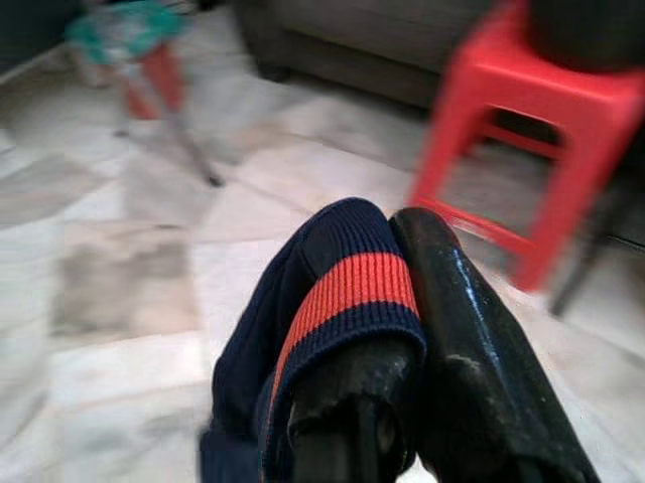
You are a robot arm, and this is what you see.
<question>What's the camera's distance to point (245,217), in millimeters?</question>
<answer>984 mm.</answer>
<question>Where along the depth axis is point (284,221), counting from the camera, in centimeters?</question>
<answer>About 97.1 cm.</answer>
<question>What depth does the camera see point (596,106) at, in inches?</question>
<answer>22.1 in, roughly.</answer>
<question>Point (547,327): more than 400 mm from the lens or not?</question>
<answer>yes</answer>
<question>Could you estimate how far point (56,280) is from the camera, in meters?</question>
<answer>0.904 m or so.</answer>
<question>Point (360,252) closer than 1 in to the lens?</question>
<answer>no</answer>
